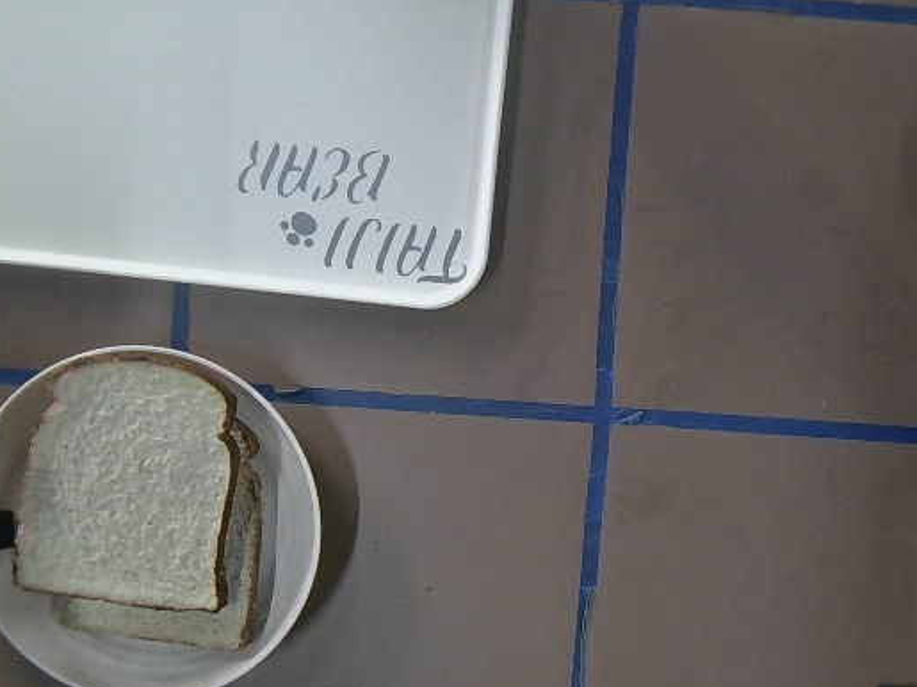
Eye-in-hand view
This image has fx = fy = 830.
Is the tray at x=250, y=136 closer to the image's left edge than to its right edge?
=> Yes
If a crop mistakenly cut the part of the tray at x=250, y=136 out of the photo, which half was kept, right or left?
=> Right
